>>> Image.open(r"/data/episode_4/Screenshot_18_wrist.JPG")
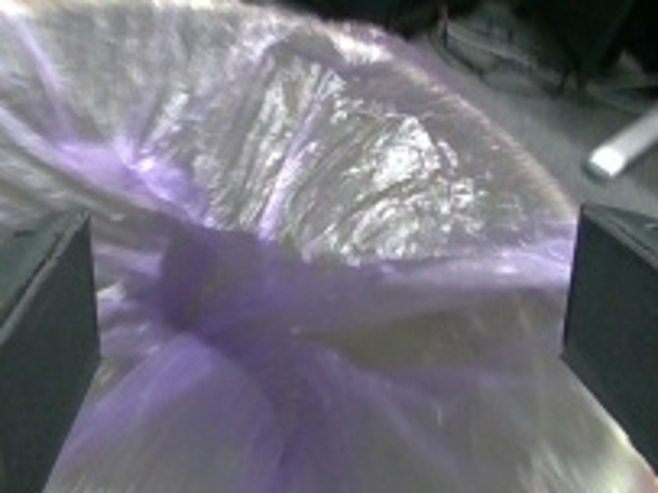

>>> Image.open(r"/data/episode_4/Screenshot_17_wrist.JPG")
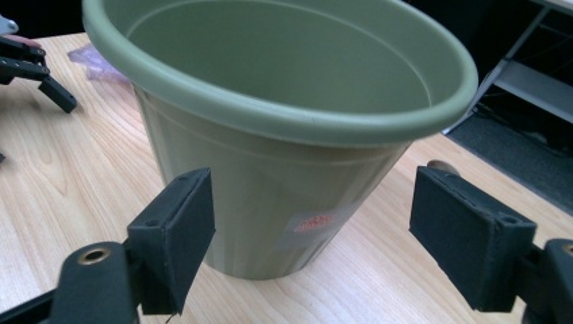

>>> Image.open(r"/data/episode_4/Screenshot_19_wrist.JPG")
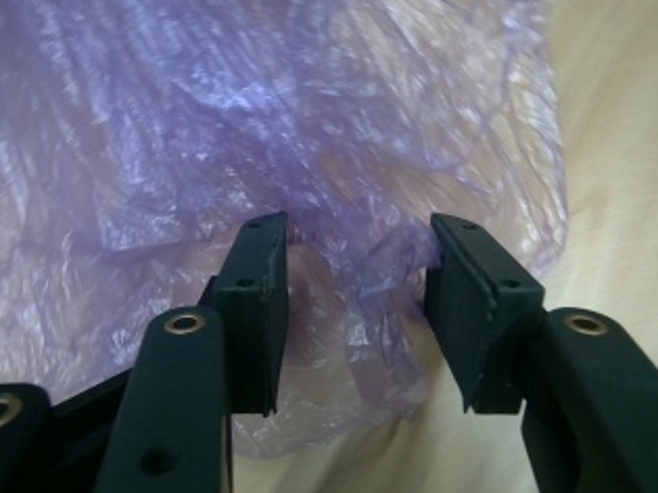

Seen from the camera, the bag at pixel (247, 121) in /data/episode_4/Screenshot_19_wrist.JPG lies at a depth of 12 centimetres.
